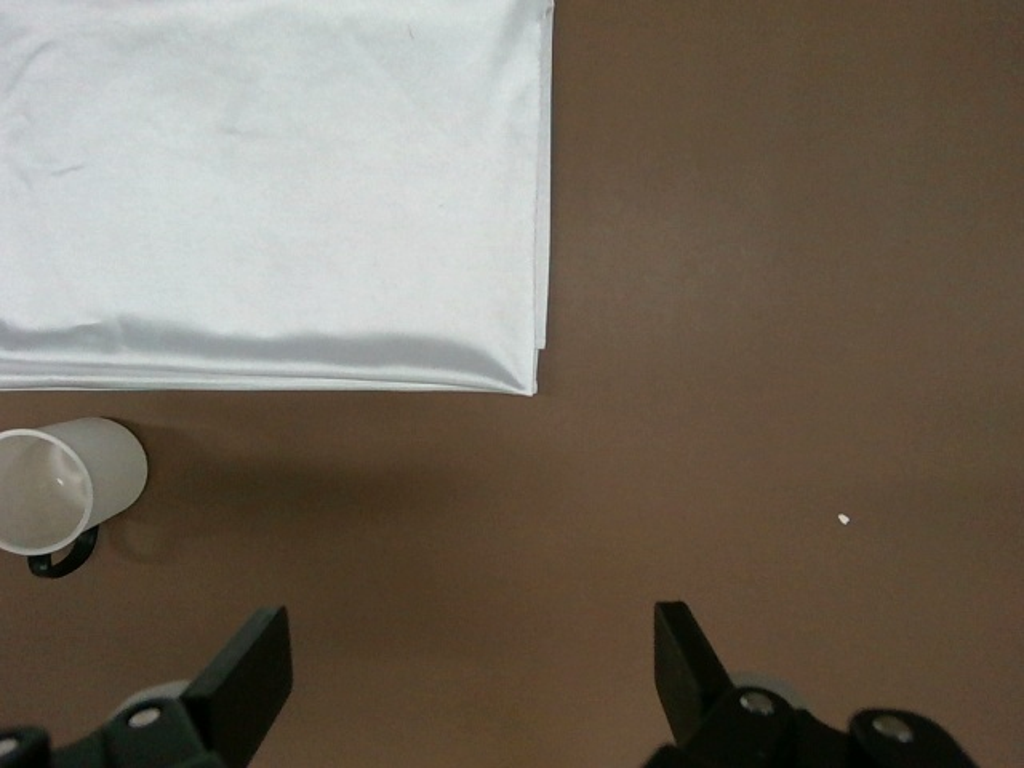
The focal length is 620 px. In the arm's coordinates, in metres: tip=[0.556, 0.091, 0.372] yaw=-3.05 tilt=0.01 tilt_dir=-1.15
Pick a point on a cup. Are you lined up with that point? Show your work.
Cup: at (101, 472)
Spot straight below the gripper: (501, 411)
Offset right in the image ~ -0.306 m
Offset up in the image ~ -0.035 m
Image right, in the arm's axes = (cos(yaw), sin(yaw)) = (cos(-3.05), sin(-3.05)) = (-0.996, -0.091)
Image up, in the arm's axes = (-sin(yaw), cos(yaw)) = (0.091, -0.996)
Move = offset right * image right + offset up * image up = -0.306 * (-0.996, -0.091) + (-0.035) * (0.091, -0.996) = (0.302, 0.063) m
Goal = tip + move = (0.556, 0.091) + (0.302, 0.063) = (0.858, 0.154) m
Length of the move = sqrt(0.302**2 + 0.063**2) = 0.309 m
Lined up (within 0.02 m)? 0.309 >= 0.02, so no
